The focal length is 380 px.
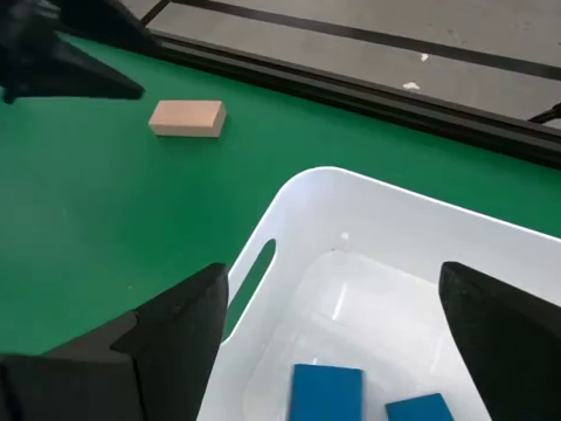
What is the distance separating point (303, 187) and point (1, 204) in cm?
29.1

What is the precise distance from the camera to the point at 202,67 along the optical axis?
36.9 centimetres

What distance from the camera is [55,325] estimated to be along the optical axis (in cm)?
26.2

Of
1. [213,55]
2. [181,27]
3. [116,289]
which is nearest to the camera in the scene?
[116,289]

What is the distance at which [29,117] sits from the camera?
1.273ft

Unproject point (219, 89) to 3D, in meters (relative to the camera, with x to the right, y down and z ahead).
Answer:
(-0.057, -0.113, 0.354)

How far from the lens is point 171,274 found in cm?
26.4

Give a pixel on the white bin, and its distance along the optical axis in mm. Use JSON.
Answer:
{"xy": [306, 205], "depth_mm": 199}

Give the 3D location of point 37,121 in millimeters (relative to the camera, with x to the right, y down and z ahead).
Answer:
(-241, -89, 383)

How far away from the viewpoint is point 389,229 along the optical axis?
194 millimetres

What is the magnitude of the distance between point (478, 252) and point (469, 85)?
1432 millimetres

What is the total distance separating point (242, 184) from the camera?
29.2 centimetres

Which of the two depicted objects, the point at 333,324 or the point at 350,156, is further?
the point at 350,156

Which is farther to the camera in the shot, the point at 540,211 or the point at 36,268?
the point at 36,268

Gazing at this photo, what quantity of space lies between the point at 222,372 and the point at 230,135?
19.5 centimetres

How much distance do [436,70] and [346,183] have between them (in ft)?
4.835

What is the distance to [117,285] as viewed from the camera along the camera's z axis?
0.268 meters

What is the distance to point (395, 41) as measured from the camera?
5.116ft
